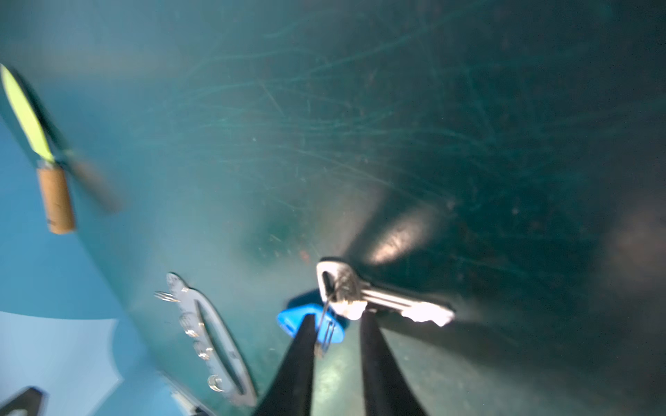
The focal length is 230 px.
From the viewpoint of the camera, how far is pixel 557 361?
6.4 cm

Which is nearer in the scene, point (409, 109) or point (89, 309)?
point (409, 109)

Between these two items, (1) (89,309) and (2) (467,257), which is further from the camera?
(1) (89,309)

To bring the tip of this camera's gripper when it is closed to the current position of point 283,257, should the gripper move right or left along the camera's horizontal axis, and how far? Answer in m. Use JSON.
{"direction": "left", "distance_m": 0.024}

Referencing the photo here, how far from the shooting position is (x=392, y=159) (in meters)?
0.07

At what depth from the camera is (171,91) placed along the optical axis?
0.377 ft

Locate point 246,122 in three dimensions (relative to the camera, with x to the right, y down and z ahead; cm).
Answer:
(-3.6, -2.5, 9.5)

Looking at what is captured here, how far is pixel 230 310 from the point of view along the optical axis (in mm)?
179

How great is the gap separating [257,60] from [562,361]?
0.408ft

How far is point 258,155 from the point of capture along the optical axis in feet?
0.32

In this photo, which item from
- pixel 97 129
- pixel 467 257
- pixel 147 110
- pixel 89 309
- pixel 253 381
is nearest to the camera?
pixel 467 257

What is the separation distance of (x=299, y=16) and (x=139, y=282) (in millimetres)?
405

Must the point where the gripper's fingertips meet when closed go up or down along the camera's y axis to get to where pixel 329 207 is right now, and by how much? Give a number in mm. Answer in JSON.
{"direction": "up", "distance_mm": 44}

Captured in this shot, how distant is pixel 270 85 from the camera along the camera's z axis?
8.2 cm

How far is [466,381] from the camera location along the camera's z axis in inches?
3.28

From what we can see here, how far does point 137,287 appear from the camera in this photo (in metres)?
0.35

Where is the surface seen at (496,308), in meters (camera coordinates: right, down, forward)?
(0.047, 0.032, 0.068)

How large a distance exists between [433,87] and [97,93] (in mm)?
225

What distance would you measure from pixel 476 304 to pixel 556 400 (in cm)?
3.4

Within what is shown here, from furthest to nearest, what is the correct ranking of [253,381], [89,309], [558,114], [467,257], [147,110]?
[89,309] > [253,381] > [147,110] > [467,257] > [558,114]

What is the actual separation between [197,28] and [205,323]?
23.5cm

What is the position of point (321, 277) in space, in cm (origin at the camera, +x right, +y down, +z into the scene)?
(-0.6, 3.6, 10.2)

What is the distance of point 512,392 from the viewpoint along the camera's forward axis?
0.07 meters

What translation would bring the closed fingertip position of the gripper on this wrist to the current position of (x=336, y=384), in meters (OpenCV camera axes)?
(0.001, 0.054, 0.039)

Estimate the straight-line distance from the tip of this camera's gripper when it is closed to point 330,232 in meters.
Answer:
0.04

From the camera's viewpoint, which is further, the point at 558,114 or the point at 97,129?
the point at 97,129

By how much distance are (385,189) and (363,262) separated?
0.100 ft
